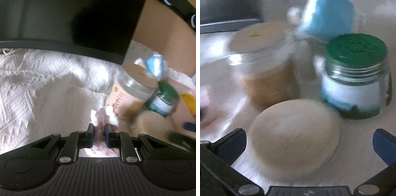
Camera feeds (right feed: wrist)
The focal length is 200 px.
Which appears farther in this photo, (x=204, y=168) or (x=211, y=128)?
(x=211, y=128)

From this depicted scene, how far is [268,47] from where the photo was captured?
7.68 inches

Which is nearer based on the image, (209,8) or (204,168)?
(204,168)

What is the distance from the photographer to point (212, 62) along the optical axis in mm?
340

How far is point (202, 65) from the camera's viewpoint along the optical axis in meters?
0.33

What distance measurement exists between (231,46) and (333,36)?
11.5cm

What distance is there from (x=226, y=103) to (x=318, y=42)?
0.550ft

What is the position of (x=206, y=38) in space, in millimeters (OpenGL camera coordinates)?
(-199, 125, -391)

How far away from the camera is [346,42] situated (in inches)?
8.19

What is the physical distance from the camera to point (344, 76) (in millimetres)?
188

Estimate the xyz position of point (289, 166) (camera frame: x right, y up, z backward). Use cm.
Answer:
(-0.7, -5.8, -16.6)

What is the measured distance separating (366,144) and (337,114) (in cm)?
4.7

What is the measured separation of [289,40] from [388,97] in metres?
0.13

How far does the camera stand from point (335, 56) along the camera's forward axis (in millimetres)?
195

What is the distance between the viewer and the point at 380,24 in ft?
0.92

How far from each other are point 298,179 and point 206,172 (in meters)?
0.12

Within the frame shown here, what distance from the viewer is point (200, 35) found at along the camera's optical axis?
15.47 inches

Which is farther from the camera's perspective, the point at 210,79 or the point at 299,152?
the point at 210,79

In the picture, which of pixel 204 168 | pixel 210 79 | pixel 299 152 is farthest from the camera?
pixel 210 79

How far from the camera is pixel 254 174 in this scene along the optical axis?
20.4cm

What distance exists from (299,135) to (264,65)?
0.258ft

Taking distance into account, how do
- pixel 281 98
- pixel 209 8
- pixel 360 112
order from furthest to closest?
pixel 209 8
pixel 281 98
pixel 360 112

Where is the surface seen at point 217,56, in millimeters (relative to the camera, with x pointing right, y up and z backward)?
(-161, 80, -373)
